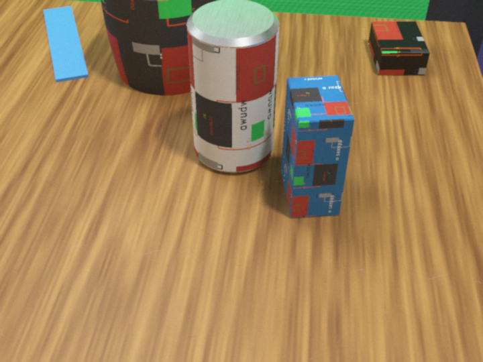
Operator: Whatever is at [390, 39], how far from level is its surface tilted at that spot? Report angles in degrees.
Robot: 0
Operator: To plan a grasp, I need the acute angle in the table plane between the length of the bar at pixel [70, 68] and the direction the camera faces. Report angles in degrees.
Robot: 18
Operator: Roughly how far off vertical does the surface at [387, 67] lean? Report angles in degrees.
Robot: 0
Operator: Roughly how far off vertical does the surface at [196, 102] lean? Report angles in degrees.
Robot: 1
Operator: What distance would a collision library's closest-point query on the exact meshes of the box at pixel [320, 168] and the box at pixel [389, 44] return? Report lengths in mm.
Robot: 153
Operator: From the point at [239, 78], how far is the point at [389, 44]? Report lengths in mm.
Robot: 227
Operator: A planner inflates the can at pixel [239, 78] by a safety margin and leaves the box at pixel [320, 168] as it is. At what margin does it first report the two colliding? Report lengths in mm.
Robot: 14
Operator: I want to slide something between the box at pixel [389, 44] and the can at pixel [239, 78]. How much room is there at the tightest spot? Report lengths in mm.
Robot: 148
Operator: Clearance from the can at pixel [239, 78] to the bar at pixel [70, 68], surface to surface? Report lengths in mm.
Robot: 147
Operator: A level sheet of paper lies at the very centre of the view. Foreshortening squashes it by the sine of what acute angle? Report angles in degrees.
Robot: 43
